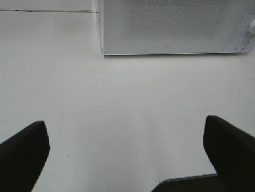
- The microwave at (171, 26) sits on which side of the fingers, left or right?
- Right.
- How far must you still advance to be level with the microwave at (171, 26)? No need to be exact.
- About 41 centimetres.
